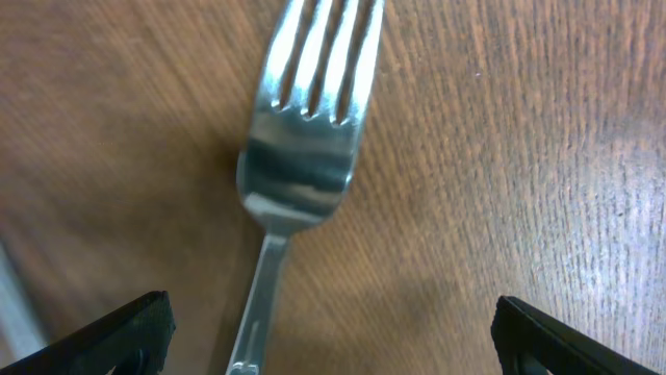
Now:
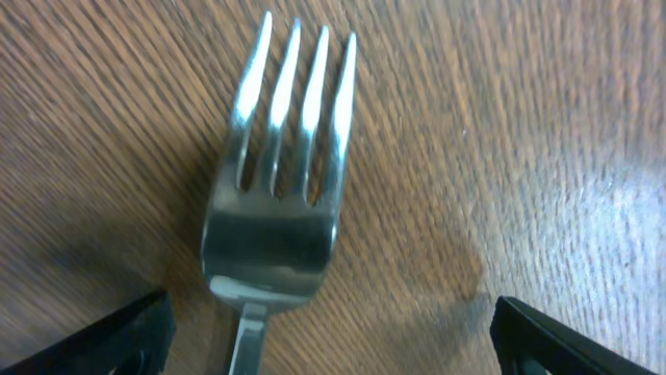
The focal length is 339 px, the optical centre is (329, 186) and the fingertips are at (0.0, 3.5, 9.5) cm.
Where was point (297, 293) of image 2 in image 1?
[317, 212]
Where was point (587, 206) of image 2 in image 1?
[587, 155]
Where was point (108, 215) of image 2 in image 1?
[153, 136]
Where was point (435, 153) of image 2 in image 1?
[449, 93]
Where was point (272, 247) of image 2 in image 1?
[298, 166]
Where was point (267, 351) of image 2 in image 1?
[284, 275]
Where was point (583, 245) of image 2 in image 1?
[581, 193]
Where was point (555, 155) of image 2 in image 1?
[560, 102]
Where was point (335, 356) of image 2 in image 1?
[345, 285]
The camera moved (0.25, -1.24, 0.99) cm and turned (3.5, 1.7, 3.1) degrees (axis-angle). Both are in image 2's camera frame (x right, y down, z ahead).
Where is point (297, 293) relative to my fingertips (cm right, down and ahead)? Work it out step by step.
In image 1: (317, 212)
Lens distortion: small
With the camera's turn undone = (317, 212) rotated by (-3.5, -1.7, -3.1) degrees = (309, 234)
Disparity in y = 234 - 293 = -59 px
Pixels from centre = 234 - 186 = 48 px
Depth = (focal length × move down - pixels from centre × move ahead) / disparity = (339 × (-1.24) - 48 × 0.99) / (-59) = (-420.36 - 47.52) / (-59) = -467.88 / (-59) = 7.9 cm
Right of the camera = (x - centre x) × depth / focal length = (297 - 329) × 7.9 / 339 = -0.7 cm
Down from the camera = (y - centre y) × depth / focal length = (293 - 186) × 7.9 / 339 = 2.5 cm
From the fingertips = (right, down, depth) - fingertips = (-0.7, 2.5, 7.9) - (0.0, 3.5, 9.5) = (-0.7, -1.0, -1.6) cm
Between the fingers? maybe
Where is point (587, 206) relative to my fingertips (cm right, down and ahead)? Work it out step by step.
In image 1: (587, 155)
Lens distortion: small
With the camera's turn undone = (587, 155) rotated by (-3.5, -1.7, -3.1) degrees = (569, 163)
Disparity in y = 163 - 206 = -43 px
Pixels from centre = 163 - 186 = -23 px
Depth = (focal length × move down - pixels from centre × move ahead) / disparity = (339 × (-1.24) - (-23) × 0.99) / (-43) = (-420.36 - (-22.77)) / (-43) = -397.59 / (-43) = 9.2 cm
Right of the camera = (x - centre x) × depth / focal length = (587 - 329) × 9.2 / 339 = 7.0 cm
Down from the camera = (y - centre y) × depth / focal length = (206 - 186) × 9.2 / 339 = 0.5 cm
From the fingertips = (right, down, depth) - fingertips = (7.0, 0.5, 9.2) - (0.0, 3.5, 9.5) = (7.0, -3.0, -0.3) cm
Between the fingers? no
